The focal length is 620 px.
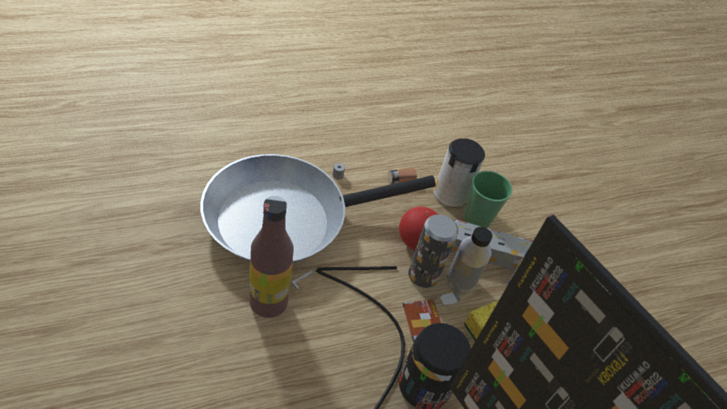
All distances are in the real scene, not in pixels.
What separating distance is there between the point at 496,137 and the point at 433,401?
642 mm

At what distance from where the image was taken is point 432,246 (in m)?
0.944

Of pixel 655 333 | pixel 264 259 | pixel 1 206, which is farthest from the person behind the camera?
pixel 1 206

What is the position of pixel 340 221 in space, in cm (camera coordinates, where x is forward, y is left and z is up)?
(104.3, 3.9, -2.8)

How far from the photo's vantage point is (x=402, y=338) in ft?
3.126

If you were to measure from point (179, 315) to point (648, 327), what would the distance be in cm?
67.8

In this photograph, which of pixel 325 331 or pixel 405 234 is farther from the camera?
pixel 405 234

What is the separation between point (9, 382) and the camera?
2.711 ft

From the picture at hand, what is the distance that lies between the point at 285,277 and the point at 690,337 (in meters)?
0.694

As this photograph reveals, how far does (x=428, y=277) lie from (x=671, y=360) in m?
0.557

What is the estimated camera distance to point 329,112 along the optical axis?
1.285m

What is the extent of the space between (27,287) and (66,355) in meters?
0.137

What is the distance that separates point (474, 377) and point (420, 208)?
0.396 metres

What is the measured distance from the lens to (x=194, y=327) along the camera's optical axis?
91.9 centimetres

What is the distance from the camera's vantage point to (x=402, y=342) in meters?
0.948

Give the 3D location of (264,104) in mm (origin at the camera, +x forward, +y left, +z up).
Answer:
(1271, 203, 206)

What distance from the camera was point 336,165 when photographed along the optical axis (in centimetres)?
115.2

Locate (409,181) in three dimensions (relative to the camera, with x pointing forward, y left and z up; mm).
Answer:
(1092, -81, 41)

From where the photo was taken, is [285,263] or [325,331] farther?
[325,331]

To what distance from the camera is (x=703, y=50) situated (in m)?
1.685

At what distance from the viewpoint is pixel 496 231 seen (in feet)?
3.551

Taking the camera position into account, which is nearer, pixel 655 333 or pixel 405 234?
pixel 655 333

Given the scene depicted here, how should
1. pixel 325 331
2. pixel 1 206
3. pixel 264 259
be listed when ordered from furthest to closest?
pixel 1 206 > pixel 325 331 > pixel 264 259
